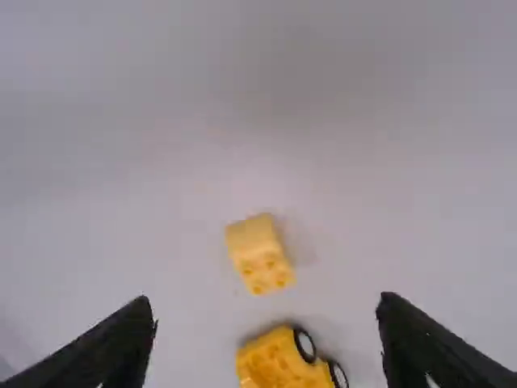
(1) Teleop check — nudging the hand 0.2 metres forward, would it still be short of the block located at (260, 255)? Answer in JSON.
Solution: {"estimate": false}
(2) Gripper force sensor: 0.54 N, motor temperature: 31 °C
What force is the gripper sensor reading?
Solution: 0.54 N
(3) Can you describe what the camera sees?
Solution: A small yellow block sits on a plain pale surface, with a yellow object that has black wheels partly cut off at the bottom edge. Two dark gripper fingers reach in from the lower left and lower right. The rest of the surface is empty.
(4) does the gripper's pointing line pass within 0.02 metres of the block located at (260, 255)
Answer in JSON.
Solution: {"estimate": false}
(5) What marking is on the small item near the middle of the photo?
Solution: Small darker dots
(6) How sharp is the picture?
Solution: The picture is a bit soft and blurry, without much fine detail.
